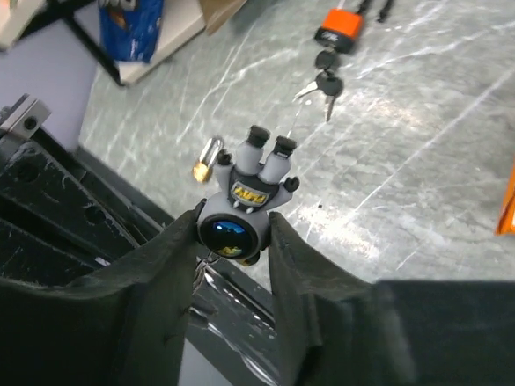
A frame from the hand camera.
[request] Would cropping away the right half of this picture keep the lock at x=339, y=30 in view?
[reply] no
[request] Moving the lock away from the photo's centre by pulling: which side is the puller on, right or left?
[reply] right
